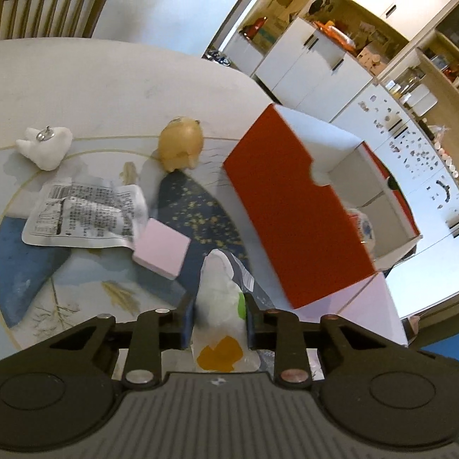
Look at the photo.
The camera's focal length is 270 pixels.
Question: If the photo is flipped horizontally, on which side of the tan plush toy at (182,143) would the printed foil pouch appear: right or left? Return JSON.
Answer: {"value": "right"}

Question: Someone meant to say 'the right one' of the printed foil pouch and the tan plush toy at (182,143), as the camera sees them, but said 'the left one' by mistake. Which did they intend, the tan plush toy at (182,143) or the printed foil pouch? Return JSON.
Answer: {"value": "the tan plush toy"}

